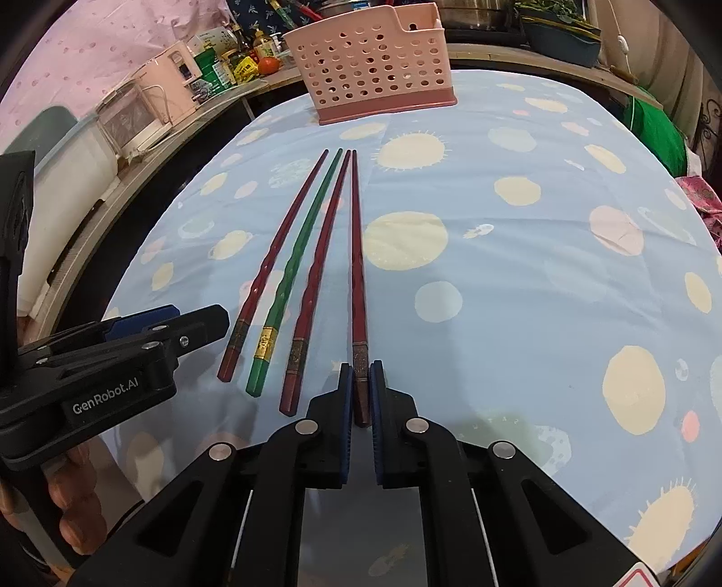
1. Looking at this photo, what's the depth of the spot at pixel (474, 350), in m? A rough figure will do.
0.12 m
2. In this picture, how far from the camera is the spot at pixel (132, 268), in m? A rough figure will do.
0.27 m
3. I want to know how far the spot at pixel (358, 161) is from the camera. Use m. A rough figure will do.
0.23 m
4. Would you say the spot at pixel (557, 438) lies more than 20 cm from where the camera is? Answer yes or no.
no
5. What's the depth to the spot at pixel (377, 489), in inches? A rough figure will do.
4 in
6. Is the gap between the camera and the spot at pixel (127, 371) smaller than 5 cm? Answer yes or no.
no
